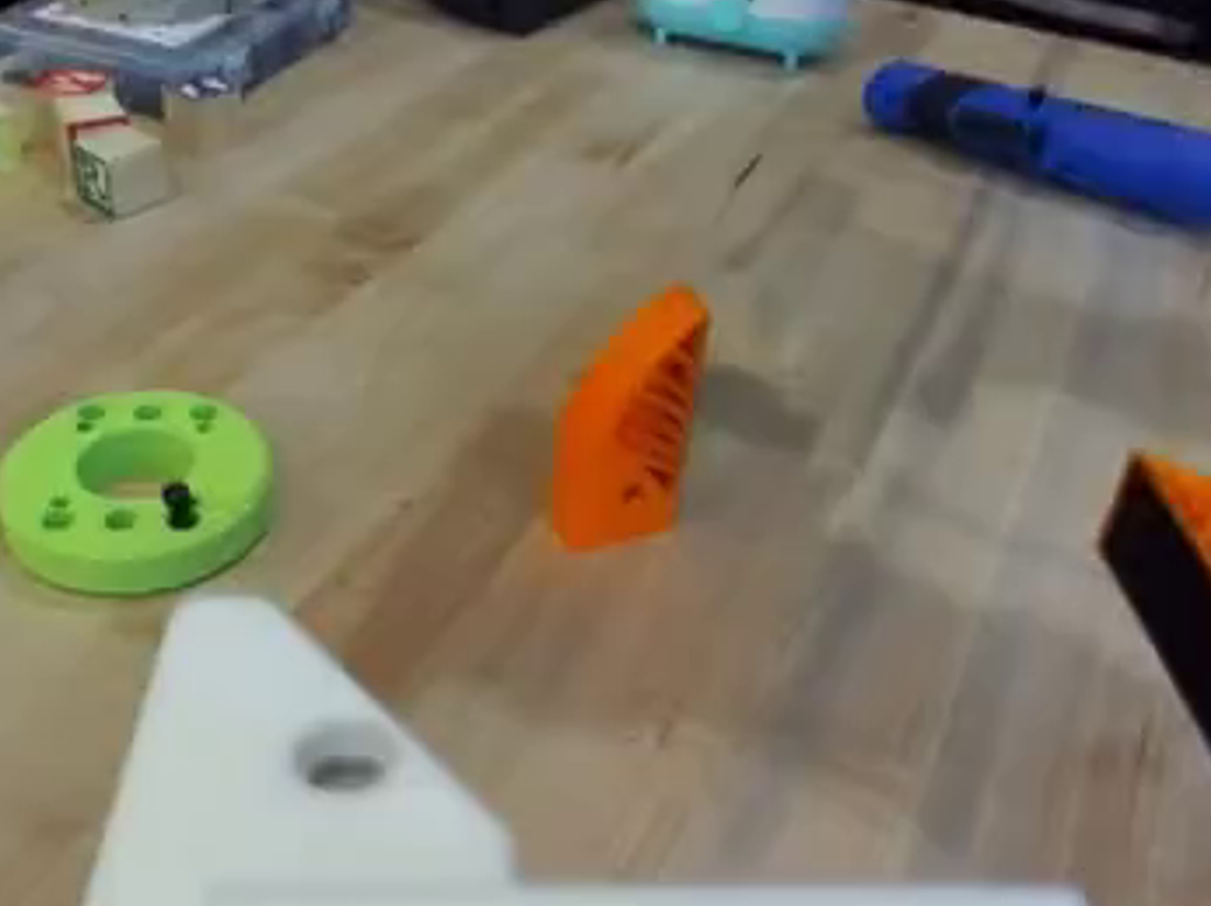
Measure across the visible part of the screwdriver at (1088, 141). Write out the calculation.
Real size ≈ 4.3 cm
Endpoints: (1072, 191), (1099, 108)
Apparent size = √((1099 − 1072)² + (191 − 108)²) = 87 px
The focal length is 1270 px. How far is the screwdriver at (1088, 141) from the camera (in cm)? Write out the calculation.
Depth = focal length × real size ÷ apparent size = 1270 × 4.3 ÷ 87 = 62.8 cm
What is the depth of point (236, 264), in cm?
56.4
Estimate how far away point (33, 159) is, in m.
0.634
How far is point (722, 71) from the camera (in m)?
0.786
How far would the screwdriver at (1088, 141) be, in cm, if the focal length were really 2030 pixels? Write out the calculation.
Depth = focal length × real size ÷ apparent size = 2030 × 4.3 ÷ 87 = 100.3 cm
